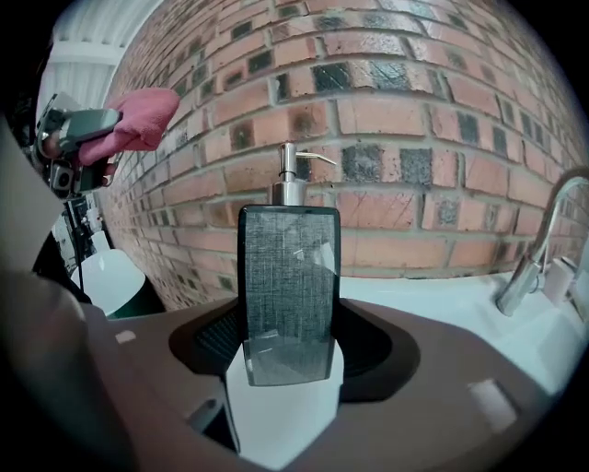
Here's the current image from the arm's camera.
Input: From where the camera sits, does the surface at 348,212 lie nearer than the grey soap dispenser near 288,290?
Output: Nope.
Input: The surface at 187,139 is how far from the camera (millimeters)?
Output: 219 millimeters.
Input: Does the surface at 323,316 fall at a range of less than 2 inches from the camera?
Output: Nope.
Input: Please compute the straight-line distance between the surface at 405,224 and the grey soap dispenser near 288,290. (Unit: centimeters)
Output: 18.9 centimeters.
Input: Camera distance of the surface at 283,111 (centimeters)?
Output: 15.5 centimeters.
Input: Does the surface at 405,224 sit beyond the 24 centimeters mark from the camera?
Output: Nope.
